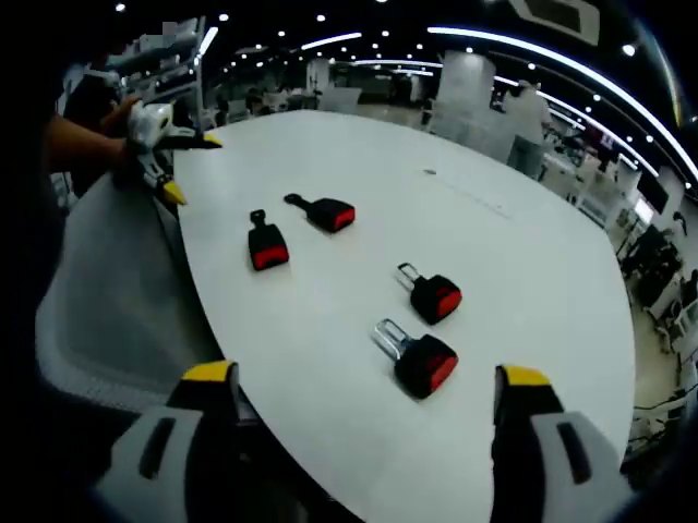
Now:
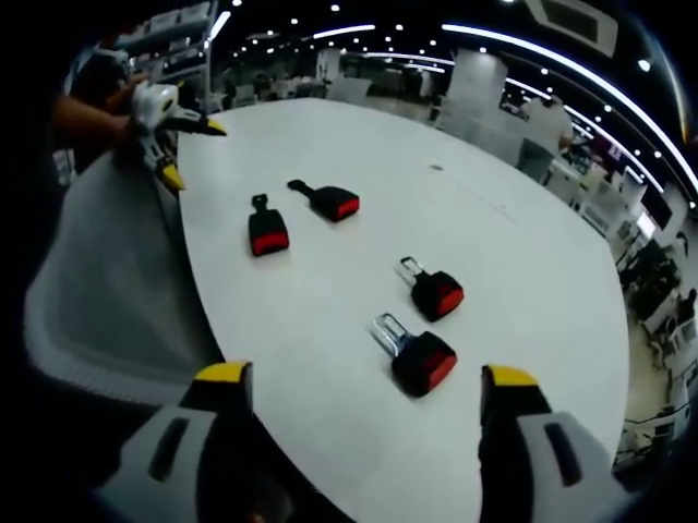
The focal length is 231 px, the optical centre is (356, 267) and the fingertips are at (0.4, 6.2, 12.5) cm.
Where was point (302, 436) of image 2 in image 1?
[310, 443]
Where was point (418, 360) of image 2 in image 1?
[420, 363]
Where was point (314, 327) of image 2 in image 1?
[316, 336]
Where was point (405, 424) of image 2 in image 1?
[410, 426]
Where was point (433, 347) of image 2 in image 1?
[434, 349]
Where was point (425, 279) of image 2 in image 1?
[423, 283]
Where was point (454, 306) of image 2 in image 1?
[452, 308]
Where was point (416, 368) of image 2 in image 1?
[418, 371]
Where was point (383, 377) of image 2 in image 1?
[386, 381]
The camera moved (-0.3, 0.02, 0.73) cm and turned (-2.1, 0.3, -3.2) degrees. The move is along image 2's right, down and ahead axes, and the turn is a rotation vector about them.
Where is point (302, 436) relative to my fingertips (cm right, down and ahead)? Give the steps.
In image 1: (310, 443)
Lens distortion: too large to triangulate
Estimated depth ≈ 14.8 cm
Right of the camera ≈ -4.4 cm
Down from the camera ≈ 13.9 cm
From the fingertips = (right, down, depth) - fingertips = (-4.4, 13.9, 14.8) - (0.4, 6.2, 12.5) = (-4.8, 7.7, 2.3) cm
Is that point where the fingertips would close? no
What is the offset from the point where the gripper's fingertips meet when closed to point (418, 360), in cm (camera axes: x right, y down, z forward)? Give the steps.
In image 1: (420, 363)
Lens distortion: small
Without the rotation = (420, 363) rotated by (2.1, -0.3, 3.2) degrees = (413, 356)
Disparity in x = 413 - 418 = -5 px, too small to triangulate
Estimated depth ≈ 18.3 cm
Right of the camera ≈ 5.3 cm
Down from the camera ≈ 8.1 cm
From the fingertips = (right, down, depth) - fingertips = (5.3, 8.1, 18.3) - (0.4, 6.2, 12.5) = (4.9, 1.9, 5.8) cm
Is that point where the fingertips would close? no
